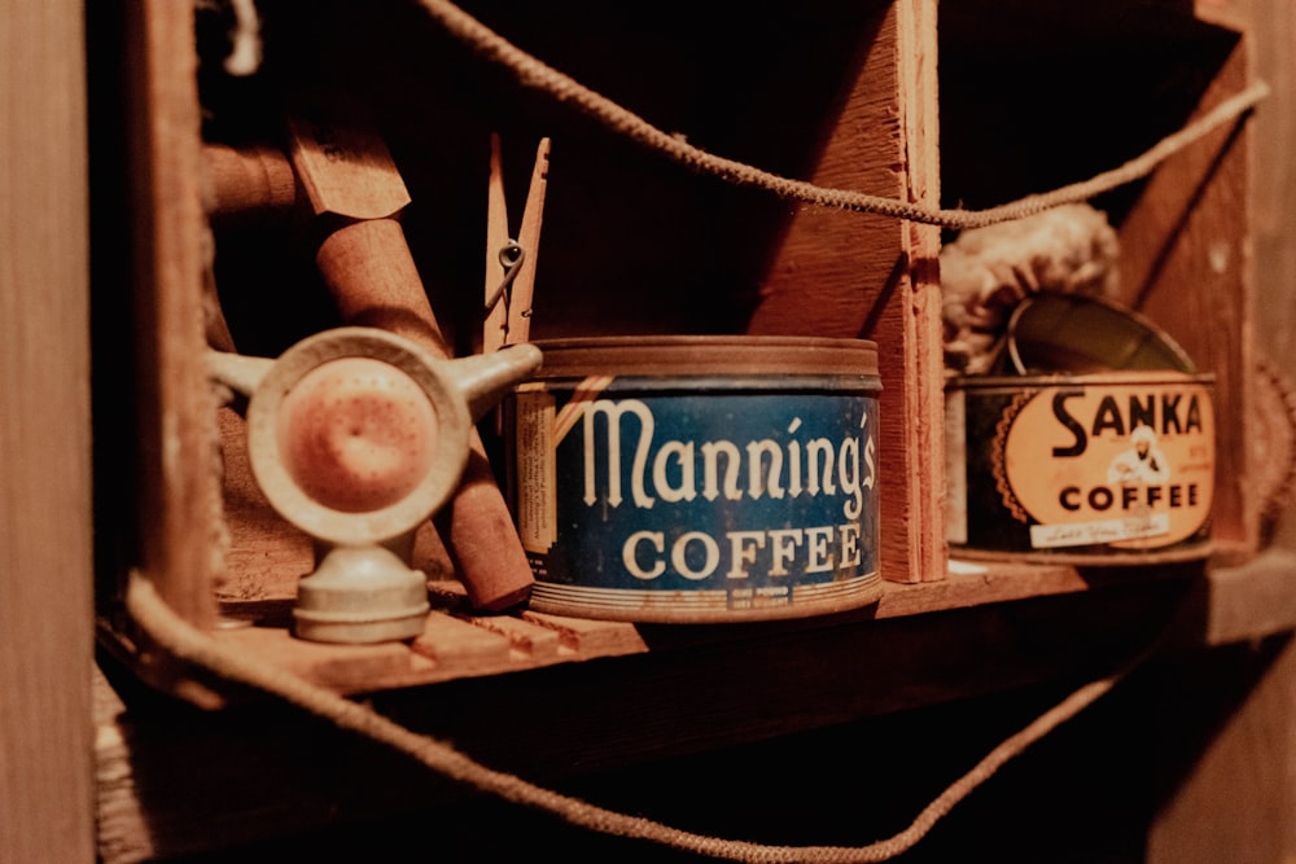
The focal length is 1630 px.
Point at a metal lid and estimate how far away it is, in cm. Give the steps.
Pixel: (1087, 338)
Endpoints: (1008, 328), (1191, 359)
Apparent size = √((1191 − 1008)² + (359 − 328)²) = 186 px
True size ≈ 9.1 cm
Depth = focal length × true size / apparent size = 1630 × 9.1 / 186 = 79.7 cm
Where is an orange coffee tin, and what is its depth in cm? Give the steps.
Pixel: (1080, 466)
Endpoints: (948, 469), (1212, 464)
Apparent size = √((1212 − 948)² + (469 − 464)²) = 264 px
True size ≈ 12.0 cm
Depth = focal length × true size / apparent size = 1630 × 12.0 / 264 = 74.1 cm
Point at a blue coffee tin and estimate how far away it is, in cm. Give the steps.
Pixel: (700, 478)
Endpoints: (511, 481), (876, 476)
Apparent size = √((876 − 511)² + (481 − 476)²) = 365 px
True size ≈ 13.6 cm
Depth = focal length × true size / apparent size = 1630 × 13.6 / 365 = 60.7 cm
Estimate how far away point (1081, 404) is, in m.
0.729
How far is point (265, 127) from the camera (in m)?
0.647
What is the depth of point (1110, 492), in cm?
73.5
